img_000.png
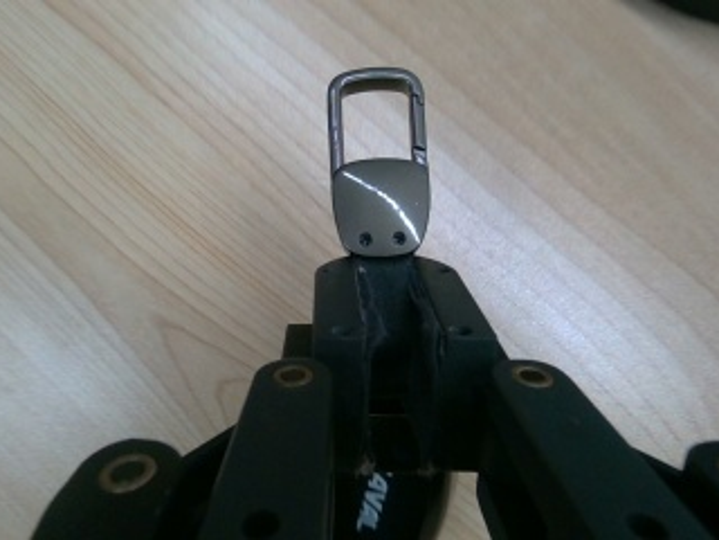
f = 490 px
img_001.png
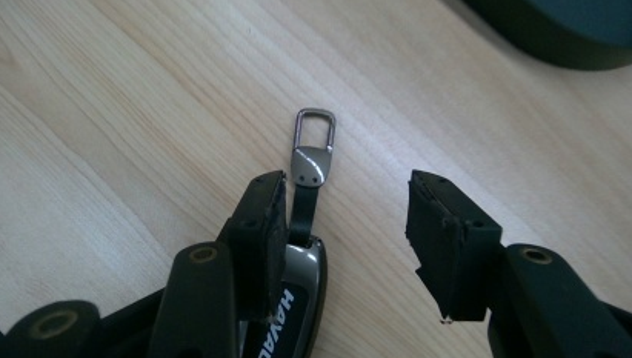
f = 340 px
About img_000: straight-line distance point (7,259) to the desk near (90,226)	3.1 cm
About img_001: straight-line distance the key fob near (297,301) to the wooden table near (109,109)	14.4 cm
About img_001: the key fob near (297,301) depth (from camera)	16.3 cm
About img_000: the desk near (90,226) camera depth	16.6 cm
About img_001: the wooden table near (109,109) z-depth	18.2 cm
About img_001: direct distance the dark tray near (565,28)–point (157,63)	21.2 cm
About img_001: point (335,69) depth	18.7 cm
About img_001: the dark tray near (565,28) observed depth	16.2 cm
